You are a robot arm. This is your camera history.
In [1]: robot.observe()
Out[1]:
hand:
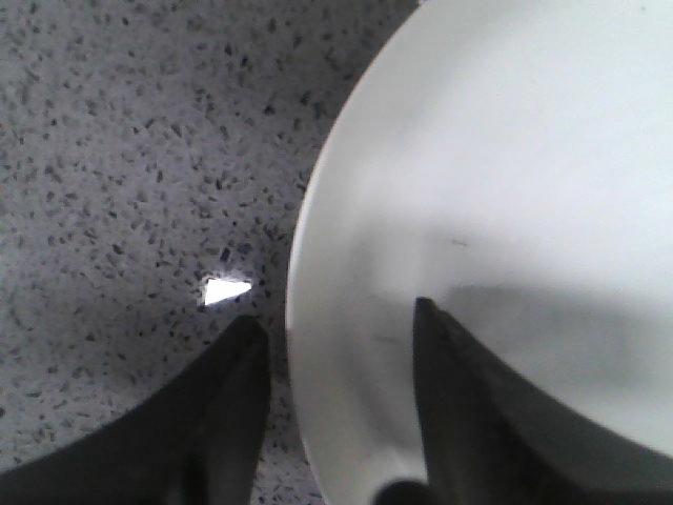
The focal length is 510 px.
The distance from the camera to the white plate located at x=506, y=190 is 0.124 metres.
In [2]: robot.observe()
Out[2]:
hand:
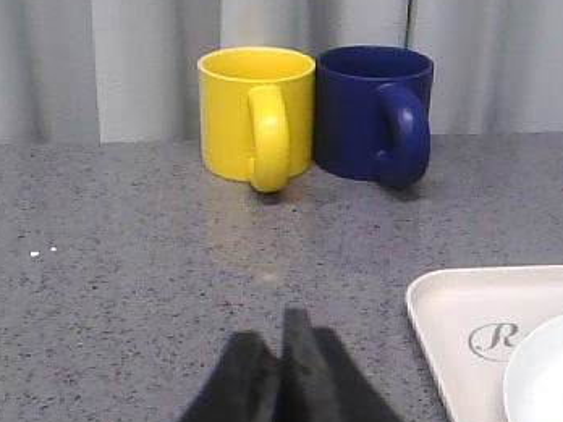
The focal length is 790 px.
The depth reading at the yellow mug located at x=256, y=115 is 0.549 metres.
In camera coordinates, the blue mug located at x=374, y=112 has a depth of 0.574 metres.
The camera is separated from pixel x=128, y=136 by 0.675 metres.
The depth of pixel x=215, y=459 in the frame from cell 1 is 0.082 metres.
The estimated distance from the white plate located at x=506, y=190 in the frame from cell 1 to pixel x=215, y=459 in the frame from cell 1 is 0.086 metres.
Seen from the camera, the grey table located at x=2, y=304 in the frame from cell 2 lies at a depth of 0.453 metres.
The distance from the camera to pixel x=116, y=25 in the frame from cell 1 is 0.128 metres.
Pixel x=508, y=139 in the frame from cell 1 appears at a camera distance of 0.123 metres.
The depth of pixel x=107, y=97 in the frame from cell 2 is 0.660 metres.
